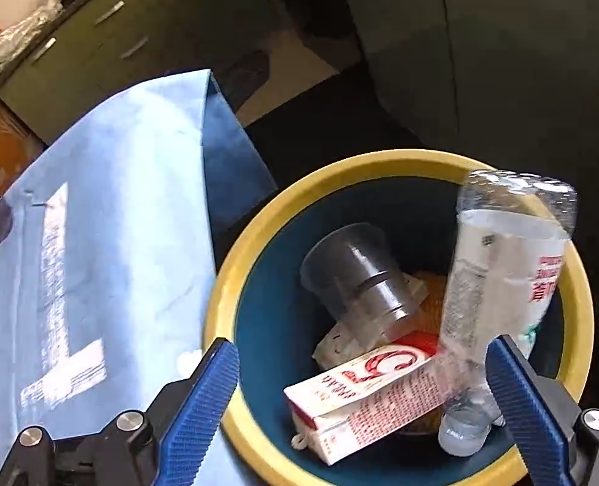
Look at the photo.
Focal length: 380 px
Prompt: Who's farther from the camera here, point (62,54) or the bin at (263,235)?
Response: point (62,54)

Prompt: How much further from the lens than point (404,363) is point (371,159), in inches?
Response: 1.3 inches

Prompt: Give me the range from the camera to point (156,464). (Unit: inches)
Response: 2.6 inches

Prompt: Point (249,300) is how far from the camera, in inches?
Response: 10.1 inches

